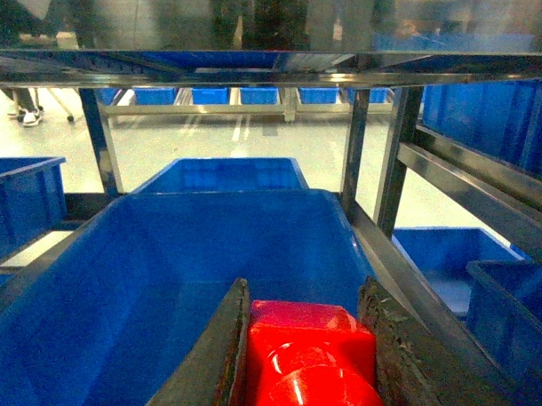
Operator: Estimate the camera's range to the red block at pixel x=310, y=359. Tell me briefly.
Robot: 7.4 centimeters or so.
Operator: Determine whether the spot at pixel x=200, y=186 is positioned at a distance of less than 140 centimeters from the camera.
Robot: Yep
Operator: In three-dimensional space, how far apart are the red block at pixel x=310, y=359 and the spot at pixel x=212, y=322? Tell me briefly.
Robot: Roughly 2.2 centimeters.
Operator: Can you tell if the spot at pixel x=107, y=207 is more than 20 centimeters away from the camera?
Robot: Yep
